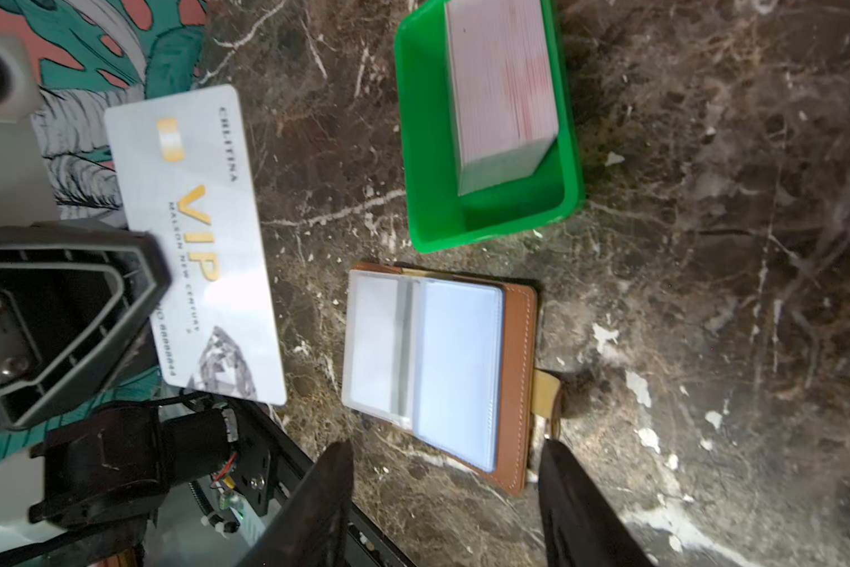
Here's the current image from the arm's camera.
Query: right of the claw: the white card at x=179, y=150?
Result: No.
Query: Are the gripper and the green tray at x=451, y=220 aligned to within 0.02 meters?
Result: Yes.
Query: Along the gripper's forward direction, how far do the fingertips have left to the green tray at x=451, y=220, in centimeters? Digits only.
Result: 14.9
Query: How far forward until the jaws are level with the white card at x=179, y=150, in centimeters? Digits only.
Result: 4.6
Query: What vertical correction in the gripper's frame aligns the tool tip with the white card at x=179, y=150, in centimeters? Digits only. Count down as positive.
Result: -6.2
